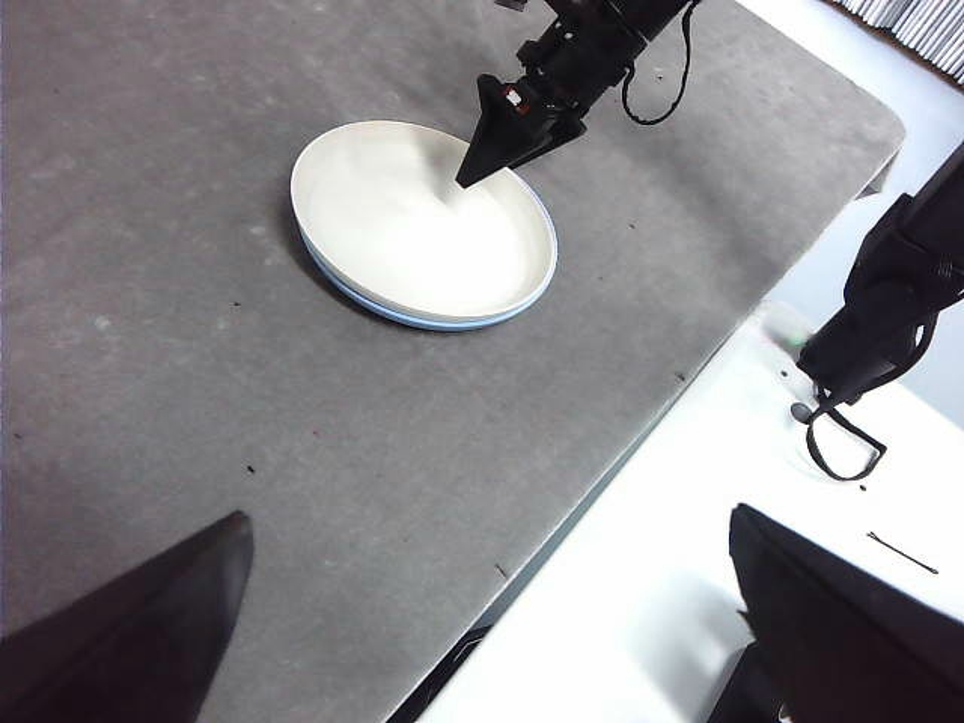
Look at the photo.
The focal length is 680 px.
How much does the wrist need to advance for the fingertips to be even with the white plate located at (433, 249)?
41.8 centimetres.
How far should the hand move laterally to line up with the white plate?
Left by 4.8 centimetres.
